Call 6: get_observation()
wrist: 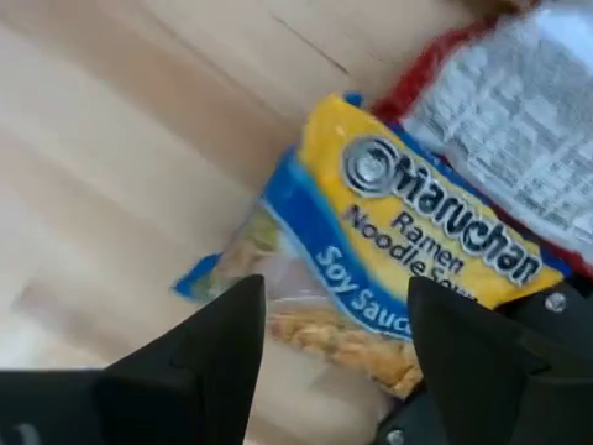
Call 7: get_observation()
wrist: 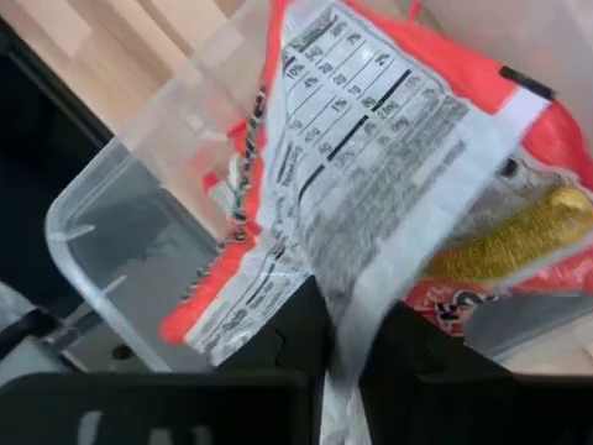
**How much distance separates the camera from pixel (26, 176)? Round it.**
49 cm

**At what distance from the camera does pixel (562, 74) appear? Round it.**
25 cm

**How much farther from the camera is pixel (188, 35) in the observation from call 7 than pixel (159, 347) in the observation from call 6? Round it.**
23 cm

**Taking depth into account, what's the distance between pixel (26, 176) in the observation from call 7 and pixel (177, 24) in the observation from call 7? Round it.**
32 cm

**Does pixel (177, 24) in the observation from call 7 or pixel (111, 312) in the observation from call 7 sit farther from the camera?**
Pixel (177, 24) in the observation from call 7

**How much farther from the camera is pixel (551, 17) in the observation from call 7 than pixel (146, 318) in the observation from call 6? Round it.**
4 cm

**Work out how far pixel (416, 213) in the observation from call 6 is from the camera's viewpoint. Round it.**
12 cm

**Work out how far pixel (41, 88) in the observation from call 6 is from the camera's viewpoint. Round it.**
16 cm

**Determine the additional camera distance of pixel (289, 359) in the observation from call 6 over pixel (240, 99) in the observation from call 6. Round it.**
5 cm

